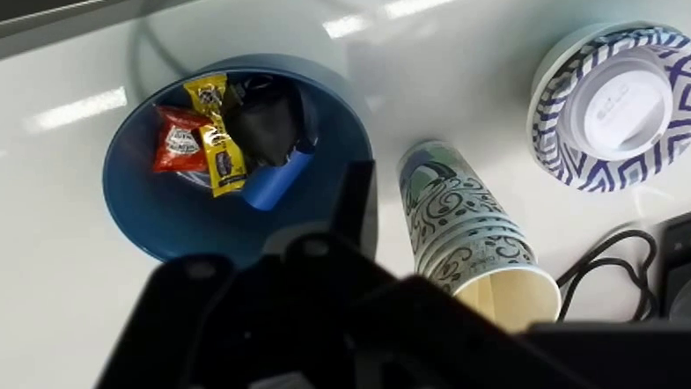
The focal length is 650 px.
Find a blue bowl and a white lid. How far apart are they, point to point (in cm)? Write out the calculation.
Blue bowl: pixel (175, 221), depth ≈ 47.4 cm
White lid: pixel (621, 102), depth ≈ 50.1 cm
Difference in the image plane ≈ 34.6 cm
Depth difference = 50.1 − 47.4 = 2.7 cm
Straight-line distance = √(difference in the image plane² + depth difference²) = √(34.6² + 2.7²) = 34.7 cm
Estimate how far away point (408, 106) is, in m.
0.529
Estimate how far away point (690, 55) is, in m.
0.498
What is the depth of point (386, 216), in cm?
58.7
